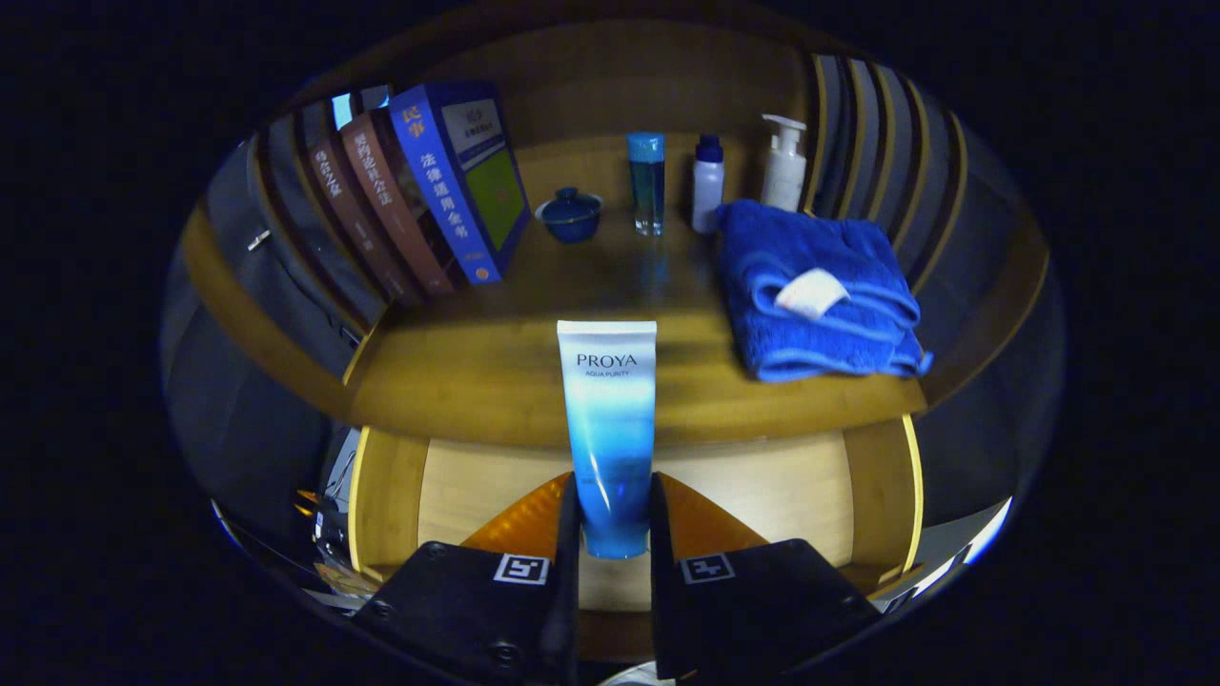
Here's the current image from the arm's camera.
### how wide the tube is (centimetres)? Leave out the unit.
3.2

### Could you figure out which of the blue towel and the tube is farther away?
blue towel

### What is the distance between the camera and the open drawer (centimetres)? Leave out the unit.
26.4

